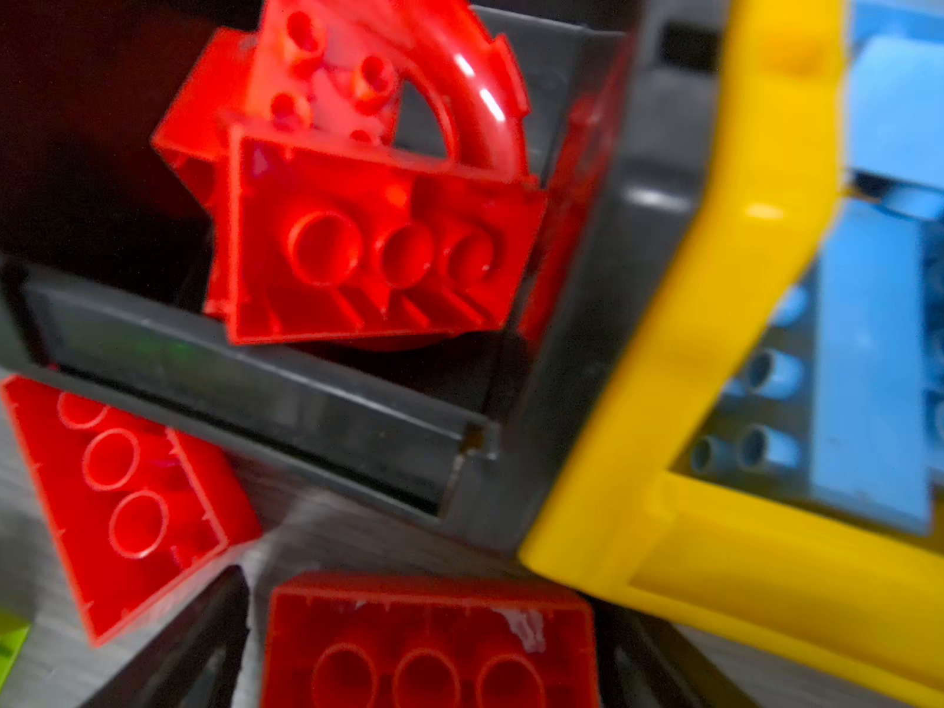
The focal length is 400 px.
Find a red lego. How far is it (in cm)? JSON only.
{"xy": [146, 505], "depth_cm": 9.3}
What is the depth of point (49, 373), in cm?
8.4
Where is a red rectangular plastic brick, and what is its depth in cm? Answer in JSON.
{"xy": [370, 640], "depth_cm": 7.6}
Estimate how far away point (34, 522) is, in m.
0.11
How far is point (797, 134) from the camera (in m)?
0.04
